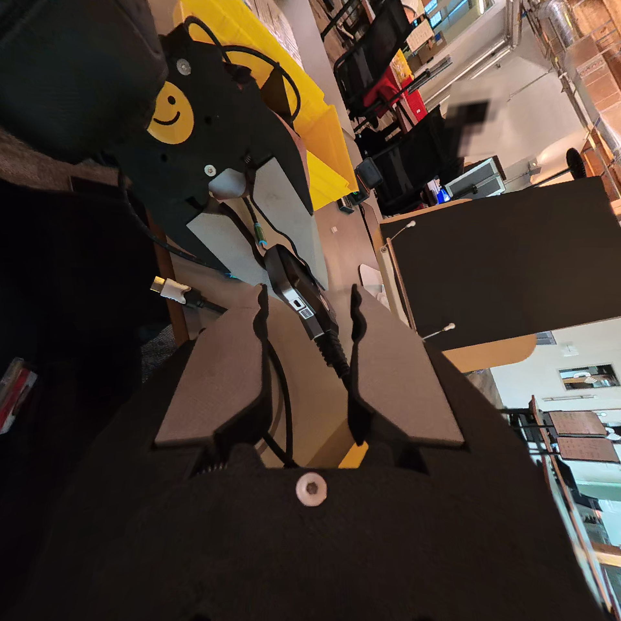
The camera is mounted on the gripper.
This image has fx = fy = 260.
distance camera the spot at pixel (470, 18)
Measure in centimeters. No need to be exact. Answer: Somewhere near 495 cm.
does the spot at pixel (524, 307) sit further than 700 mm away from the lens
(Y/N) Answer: N
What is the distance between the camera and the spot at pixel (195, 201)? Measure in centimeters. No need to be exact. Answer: 16 cm.
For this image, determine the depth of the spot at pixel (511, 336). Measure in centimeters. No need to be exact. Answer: The spot at pixel (511, 336) sits about 48 cm away.
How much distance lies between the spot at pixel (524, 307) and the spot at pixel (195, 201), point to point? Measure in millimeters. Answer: 581 mm
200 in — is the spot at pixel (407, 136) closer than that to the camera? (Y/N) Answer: Y
